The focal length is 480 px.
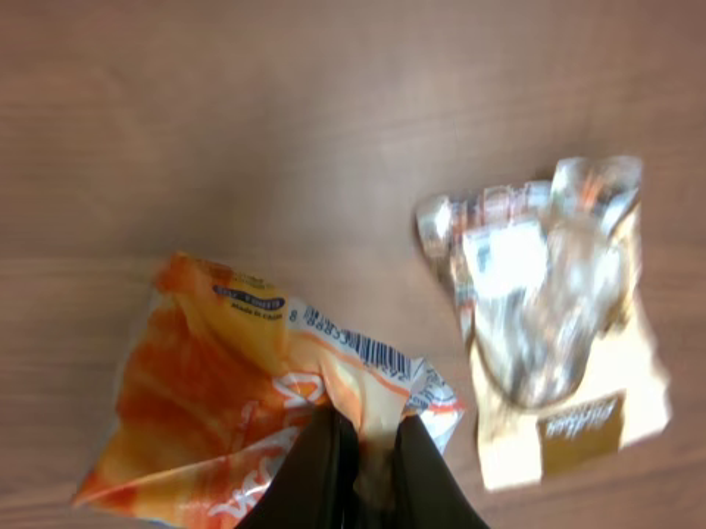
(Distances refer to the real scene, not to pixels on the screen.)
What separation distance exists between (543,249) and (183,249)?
0.777ft

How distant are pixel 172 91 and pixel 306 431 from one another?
0.284 meters

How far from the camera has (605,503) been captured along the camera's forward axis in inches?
14.94

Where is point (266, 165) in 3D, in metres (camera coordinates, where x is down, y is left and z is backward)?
(-0.066, 0.057, -0.317)

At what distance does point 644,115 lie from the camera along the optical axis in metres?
0.333

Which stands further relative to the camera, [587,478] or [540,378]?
[587,478]

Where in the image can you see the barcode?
(371, 353)

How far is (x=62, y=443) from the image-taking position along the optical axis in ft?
1.096

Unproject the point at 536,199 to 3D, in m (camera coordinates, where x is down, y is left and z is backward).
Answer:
(-0.043, -0.120, -0.310)

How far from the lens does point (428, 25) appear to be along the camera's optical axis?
0.312 m

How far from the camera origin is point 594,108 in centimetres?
32.9

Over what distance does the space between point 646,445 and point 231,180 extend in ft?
1.240

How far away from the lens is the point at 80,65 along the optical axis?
298 millimetres

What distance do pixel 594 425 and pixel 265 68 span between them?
0.340 m

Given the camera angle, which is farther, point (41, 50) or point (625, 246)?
point (625, 246)

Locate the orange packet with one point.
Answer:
(206,404)

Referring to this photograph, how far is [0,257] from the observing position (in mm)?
311

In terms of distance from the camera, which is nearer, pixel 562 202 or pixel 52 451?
pixel 562 202

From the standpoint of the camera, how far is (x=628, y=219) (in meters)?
0.321
